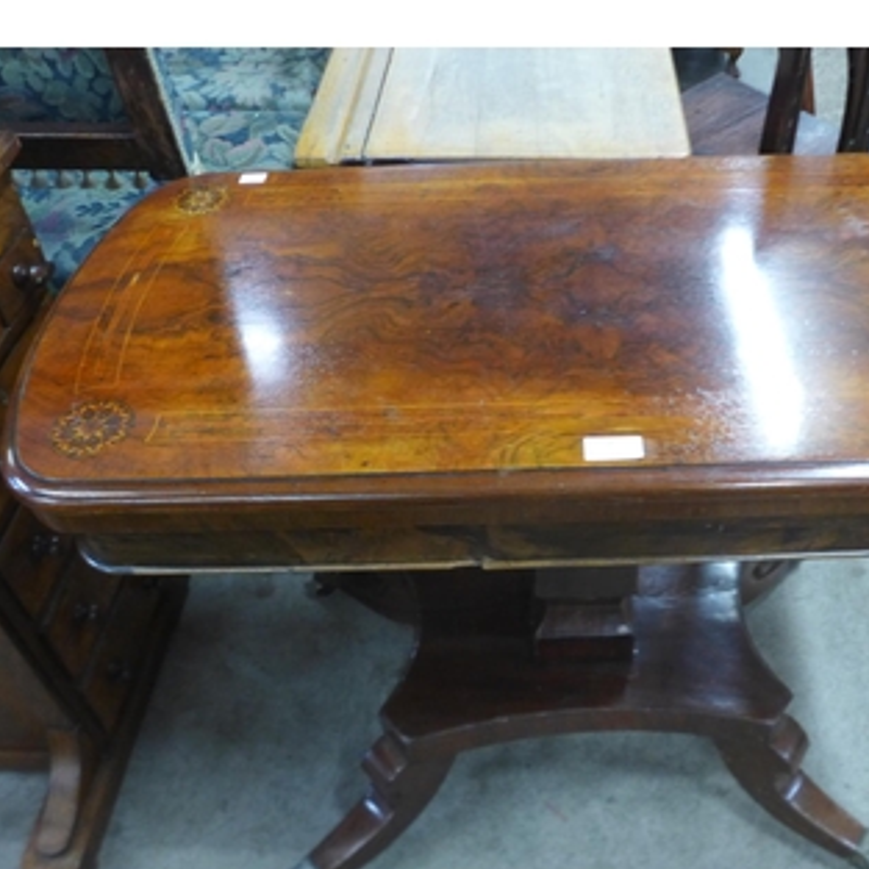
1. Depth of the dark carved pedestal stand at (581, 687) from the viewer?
123.9 centimeters
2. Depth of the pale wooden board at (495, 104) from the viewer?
144.1 centimeters
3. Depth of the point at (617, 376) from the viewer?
96.5 centimeters
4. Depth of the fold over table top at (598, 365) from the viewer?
97.4 centimeters
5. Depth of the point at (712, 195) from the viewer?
112.3 centimeters
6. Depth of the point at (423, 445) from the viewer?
92.1 centimeters
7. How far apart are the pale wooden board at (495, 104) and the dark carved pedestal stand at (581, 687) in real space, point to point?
67.1 centimeters
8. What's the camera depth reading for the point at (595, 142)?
138.3 centimeters
